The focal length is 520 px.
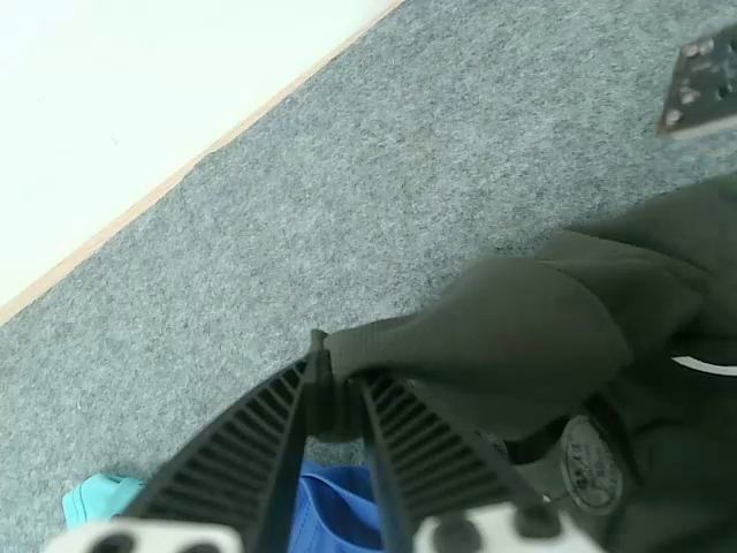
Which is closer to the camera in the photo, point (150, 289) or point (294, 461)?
point (294, 461)

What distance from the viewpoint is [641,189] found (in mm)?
265

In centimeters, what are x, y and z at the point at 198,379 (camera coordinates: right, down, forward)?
(-11.5, 7.0, 35.6)

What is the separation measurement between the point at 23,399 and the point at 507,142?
17.02 inches

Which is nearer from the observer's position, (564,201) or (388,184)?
(564,201)

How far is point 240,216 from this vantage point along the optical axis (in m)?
0.389

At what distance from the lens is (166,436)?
0.352 metres

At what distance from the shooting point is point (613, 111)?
0.285m

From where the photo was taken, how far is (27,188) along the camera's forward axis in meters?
0.399

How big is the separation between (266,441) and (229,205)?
324mm

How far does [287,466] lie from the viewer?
0.097 m

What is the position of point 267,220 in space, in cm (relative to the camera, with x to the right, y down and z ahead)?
(-7.1, -4.1, 37.5)

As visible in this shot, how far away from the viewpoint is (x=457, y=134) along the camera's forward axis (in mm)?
326

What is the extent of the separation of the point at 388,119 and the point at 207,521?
31.4 cm

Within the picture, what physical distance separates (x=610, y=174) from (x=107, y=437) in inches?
14.67

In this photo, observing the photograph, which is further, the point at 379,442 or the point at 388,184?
the point at 388,184

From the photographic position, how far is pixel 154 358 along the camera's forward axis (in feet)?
1.251

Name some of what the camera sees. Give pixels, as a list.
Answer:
- olive shirt (540, 334)
